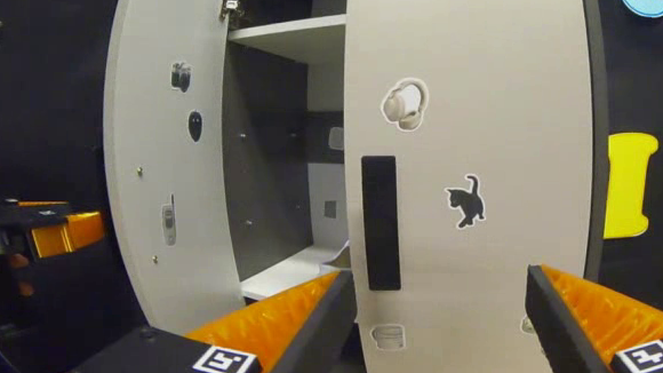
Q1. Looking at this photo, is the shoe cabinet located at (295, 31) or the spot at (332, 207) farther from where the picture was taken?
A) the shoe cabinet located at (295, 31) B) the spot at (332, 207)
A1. B) the spot at (332, 207)

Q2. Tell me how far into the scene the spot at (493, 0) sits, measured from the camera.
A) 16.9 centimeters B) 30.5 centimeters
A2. B) 30.5 centimeters

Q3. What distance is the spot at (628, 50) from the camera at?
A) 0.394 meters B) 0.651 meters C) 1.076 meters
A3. B) 0.651 meters

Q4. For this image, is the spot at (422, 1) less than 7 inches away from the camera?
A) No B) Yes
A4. A) No

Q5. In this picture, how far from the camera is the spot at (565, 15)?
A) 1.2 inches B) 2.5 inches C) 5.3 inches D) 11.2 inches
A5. D) 11.2 inches

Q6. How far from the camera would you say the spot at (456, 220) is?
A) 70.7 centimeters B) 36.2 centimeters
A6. B) 36.2 centimeters

